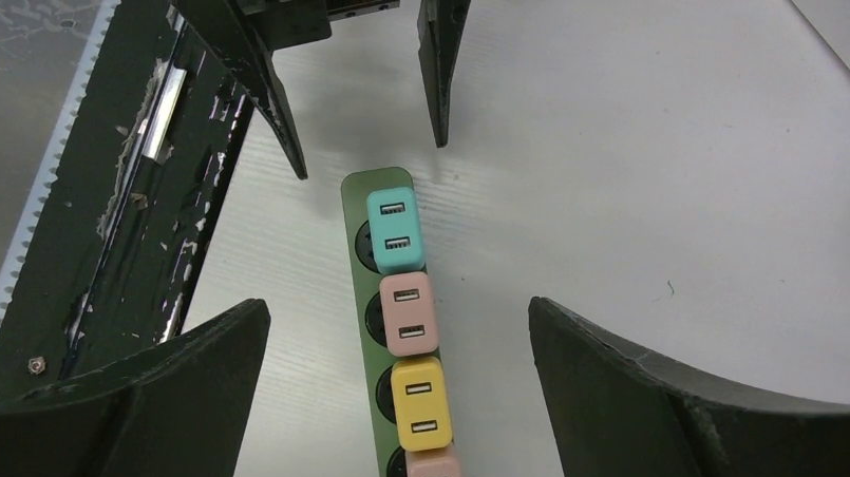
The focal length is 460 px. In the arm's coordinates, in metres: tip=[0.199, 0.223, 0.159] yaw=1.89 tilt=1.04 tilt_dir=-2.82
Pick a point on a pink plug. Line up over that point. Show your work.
Pink plug: pixel (407, 311)
Where the gripper would land: (397, 312)
Offset right in the image ~ 0.004 m
Offset up in the image ~ 0.001 m
Image right, in the arm's axes = (cos(yaw), sin(yaw)) = (cos(1.89), sin(1.89)) = (-0.314, 0.949)
Image up, in the arm's axes = (-sin(yaw), cos(yaw)) = (-0.949, -0.314)
Move = offset right * image right + offset up * image up = 0.004 * (-0.314, 0.949) + 0.001 * (-0.949, -0.314) = (-0.002, 0.003) m
Goal = tip + move = (0.199, 0.223) + (-0.002, 0.003) = (0.197, 0.226) m
Length of the move = sqrt((-0.002)**2 + 0.003**2) = 0.004 m
Lined up already (within 0.02 m)? 0.004 < 0.02, so yes
